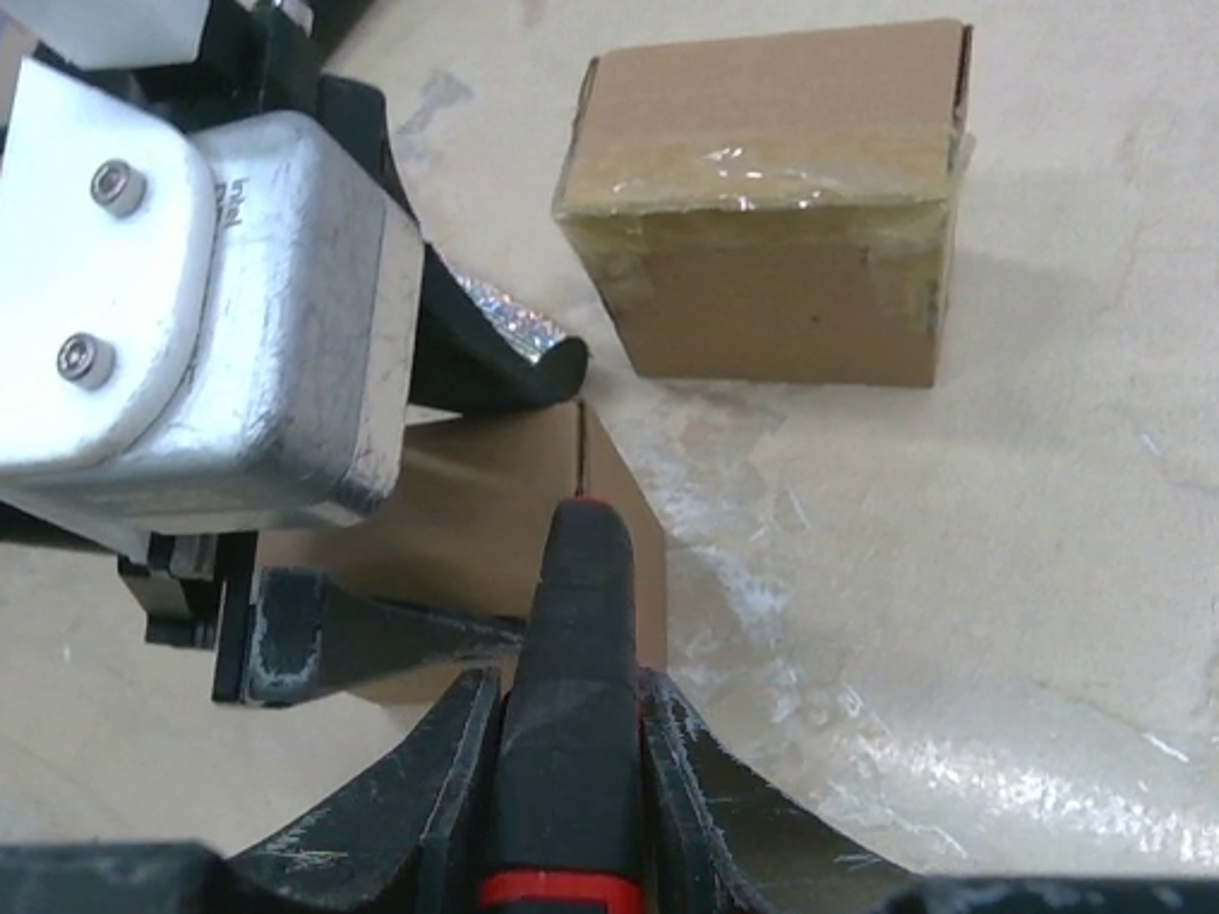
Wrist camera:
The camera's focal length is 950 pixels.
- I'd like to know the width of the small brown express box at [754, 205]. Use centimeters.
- 11cm
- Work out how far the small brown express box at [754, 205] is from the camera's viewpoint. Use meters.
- 0.26m
